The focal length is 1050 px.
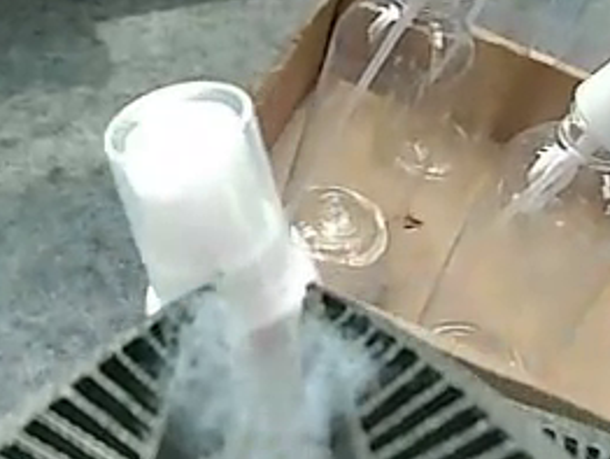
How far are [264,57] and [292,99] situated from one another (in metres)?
0.026

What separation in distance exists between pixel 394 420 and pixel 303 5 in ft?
1.099

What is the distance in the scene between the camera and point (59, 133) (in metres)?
0.348

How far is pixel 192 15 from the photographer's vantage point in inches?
15.79

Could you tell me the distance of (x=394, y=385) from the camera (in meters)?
0.109

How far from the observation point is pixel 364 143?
0.374 metres

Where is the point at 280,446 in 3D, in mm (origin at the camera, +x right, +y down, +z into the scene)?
(-3, 25, 125)

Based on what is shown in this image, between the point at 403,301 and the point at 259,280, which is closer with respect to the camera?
the point at 259,280

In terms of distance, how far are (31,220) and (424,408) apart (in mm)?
240

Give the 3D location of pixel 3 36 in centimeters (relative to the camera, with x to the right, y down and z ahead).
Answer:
(-10.8, -6.9, 37.2)

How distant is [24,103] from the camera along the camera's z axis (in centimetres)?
35.4

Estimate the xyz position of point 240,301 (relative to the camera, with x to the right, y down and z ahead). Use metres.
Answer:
(-0.007, 0.008, 0.120)

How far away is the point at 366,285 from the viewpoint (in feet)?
1.089

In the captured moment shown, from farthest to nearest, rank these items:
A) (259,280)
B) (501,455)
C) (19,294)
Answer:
(19,294), (259,280), (501,455)

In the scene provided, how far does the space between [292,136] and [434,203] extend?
5.6cm

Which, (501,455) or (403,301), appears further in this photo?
(403,301)

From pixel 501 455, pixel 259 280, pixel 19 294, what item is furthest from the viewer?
pixel 19 294

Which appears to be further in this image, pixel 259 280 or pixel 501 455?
pixel 259 280

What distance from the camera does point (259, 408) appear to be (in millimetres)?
121

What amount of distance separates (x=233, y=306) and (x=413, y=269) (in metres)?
0.225

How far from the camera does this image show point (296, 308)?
0.403ft

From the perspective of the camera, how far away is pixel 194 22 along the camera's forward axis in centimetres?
39.9
